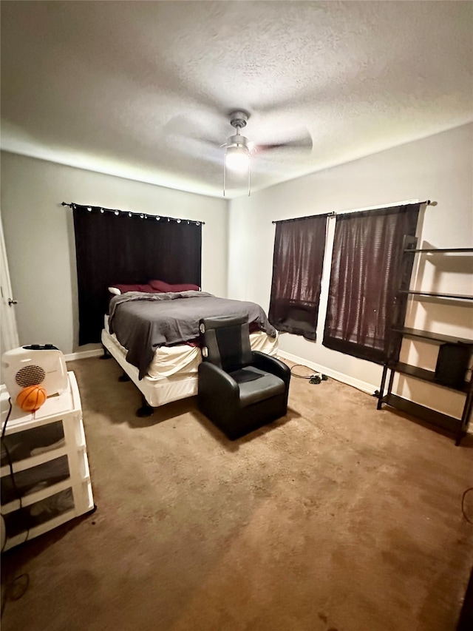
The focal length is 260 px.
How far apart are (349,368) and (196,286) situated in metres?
2.57

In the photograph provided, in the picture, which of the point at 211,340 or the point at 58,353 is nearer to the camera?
the point at 58,353

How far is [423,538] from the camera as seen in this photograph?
1358 millimetres

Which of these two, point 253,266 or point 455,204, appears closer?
point 455,204

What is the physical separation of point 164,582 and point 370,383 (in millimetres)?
2563

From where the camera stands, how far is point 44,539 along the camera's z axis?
128 centimetres

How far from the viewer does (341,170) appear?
9.61 ft

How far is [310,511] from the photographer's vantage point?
4.86ft

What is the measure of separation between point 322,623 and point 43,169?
175 inches

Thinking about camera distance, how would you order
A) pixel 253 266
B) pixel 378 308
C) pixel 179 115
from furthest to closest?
pixel 253 266
pixel 378 308
pixel 179 115

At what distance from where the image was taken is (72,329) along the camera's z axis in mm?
3479

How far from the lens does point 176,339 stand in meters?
2.28

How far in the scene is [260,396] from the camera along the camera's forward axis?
6.72 ft

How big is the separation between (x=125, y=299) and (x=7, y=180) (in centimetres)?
181

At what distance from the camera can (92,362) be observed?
3449 millimetres

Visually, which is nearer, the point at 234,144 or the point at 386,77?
the point at 386,77

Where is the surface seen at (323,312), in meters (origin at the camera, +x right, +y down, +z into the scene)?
(1.12, -0.04, 3.29)

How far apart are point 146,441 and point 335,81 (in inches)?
112

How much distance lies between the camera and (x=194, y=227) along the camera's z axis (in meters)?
4.23

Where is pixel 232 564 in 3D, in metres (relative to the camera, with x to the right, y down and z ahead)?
(-0.02, 1.18, 1.21)

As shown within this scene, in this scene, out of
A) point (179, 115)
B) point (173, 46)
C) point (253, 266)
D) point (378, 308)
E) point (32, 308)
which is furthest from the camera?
point (253, 266)

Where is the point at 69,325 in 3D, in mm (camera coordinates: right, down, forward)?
(-2257, 140, 3457)

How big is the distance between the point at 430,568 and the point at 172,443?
163 cm
